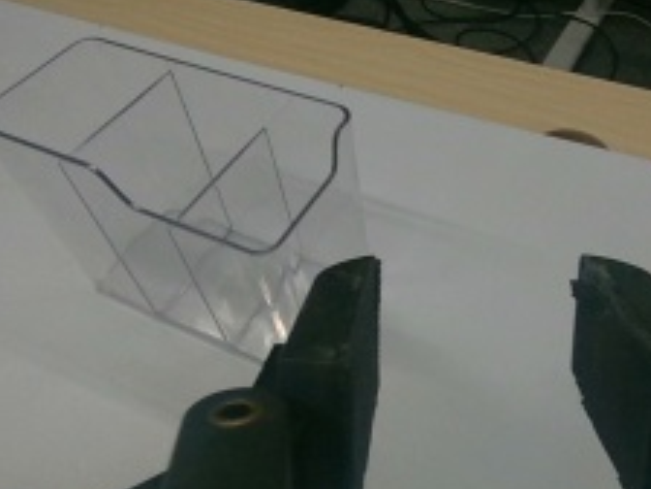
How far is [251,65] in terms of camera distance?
17.21 inches

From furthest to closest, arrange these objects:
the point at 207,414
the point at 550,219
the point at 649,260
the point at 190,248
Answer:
the point at 550,219, the point at 649,260, the point at 190,248, the point at 207,414

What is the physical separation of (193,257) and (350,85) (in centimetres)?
24.3

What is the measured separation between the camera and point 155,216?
0.225 m

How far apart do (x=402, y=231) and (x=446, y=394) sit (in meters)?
0.094

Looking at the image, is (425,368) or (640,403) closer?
(640,403)

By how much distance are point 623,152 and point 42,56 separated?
15.53 inches

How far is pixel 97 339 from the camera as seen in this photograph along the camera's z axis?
1.000 feet

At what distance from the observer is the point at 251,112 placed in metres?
0.254

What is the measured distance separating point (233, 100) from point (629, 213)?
0.200 metres

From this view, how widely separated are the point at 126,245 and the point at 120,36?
0.893 ft

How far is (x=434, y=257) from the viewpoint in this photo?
0.306 m

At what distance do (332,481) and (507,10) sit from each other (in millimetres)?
1750

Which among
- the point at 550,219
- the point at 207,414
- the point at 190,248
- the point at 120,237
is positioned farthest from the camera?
the point at 550,219

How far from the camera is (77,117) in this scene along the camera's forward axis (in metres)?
0.284

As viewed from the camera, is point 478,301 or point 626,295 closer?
point 626,295

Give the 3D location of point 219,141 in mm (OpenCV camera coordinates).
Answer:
(-43, -43, 279)

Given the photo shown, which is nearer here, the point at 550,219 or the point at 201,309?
the point at 201,309

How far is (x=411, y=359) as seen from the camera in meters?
0.271

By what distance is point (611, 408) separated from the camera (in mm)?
80

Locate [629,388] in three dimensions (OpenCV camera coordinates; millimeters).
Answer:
(39, 18, 75)

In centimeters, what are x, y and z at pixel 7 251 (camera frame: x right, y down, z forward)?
(-16.0, 0.4, 35.1)

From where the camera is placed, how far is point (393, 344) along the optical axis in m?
0.278
